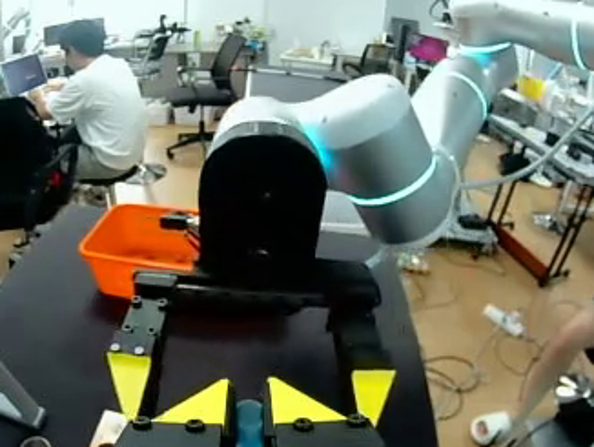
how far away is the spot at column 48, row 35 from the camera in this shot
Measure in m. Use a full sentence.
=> The range from the camera to the spot at column 48, row 35 is 4.29 metres.
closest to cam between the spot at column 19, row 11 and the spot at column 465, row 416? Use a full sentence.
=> Looking at the spot at column 19, row 11 and the spot at column 465, row 416, what sits nearer the lens is the spot at column 465, row 416.
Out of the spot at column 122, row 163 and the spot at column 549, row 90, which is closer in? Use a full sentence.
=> Weighing the spot at column 122, row 163 against the spot at column 549, row 90 for camera distance, the nearer is the spot at column 122, row 163.
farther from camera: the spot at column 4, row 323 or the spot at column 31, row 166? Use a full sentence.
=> Of the spot at column 4, row 323 and the spot at column 31, row 166, the camera is farther from the spot at column 31, row 166.
